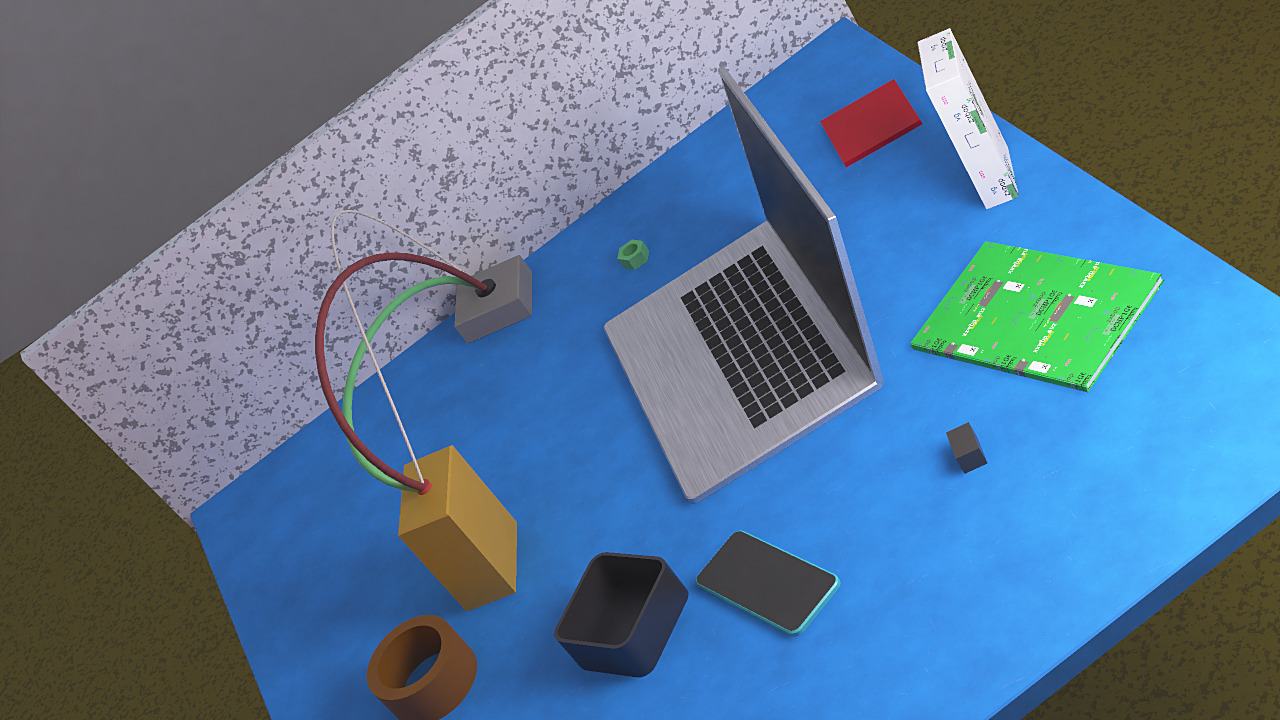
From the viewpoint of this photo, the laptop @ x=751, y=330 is 6.8 ft away.
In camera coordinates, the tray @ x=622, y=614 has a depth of 6.2 ft.
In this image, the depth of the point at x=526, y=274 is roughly 7.7 ft.
